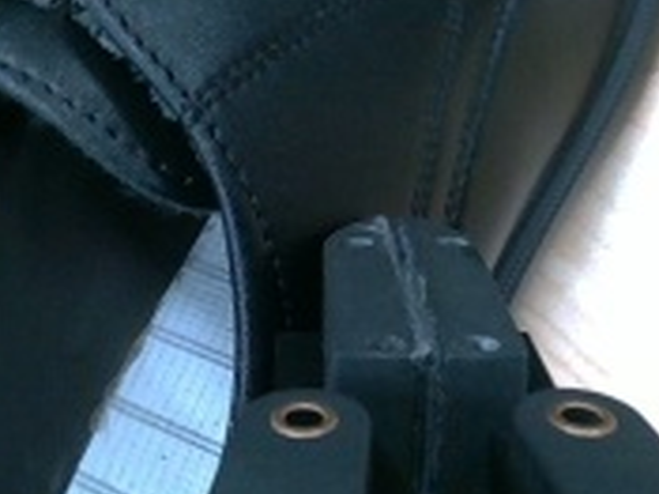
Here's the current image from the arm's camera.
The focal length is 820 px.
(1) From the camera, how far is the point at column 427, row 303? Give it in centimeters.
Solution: 8.7 cm.
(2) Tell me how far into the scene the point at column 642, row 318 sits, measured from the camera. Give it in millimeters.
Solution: 154 mm.
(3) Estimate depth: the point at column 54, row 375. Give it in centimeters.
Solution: 18.6 cm.
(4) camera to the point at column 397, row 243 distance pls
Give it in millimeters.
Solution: 103 mm.
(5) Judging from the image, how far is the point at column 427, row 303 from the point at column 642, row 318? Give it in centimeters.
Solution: 8.2 cm.
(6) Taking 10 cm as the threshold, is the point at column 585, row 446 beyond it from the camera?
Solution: No.
